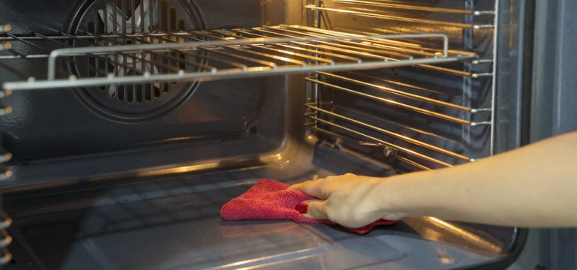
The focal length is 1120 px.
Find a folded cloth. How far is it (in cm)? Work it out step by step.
Pixel: (279, 206)
Endpoints: (226, 203), (396, 223)
Size in pixels = sqrt((396 - 226)**2 + (223 - 203)**2) = 171 px
Actual size ~ 19.0 cm
Depth = focal length * actual size / size in pixels = 1120 * 19.0 / 171 = 124.4 cm
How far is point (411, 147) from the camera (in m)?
1.286
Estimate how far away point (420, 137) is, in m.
1.272
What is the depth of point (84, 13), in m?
1.293
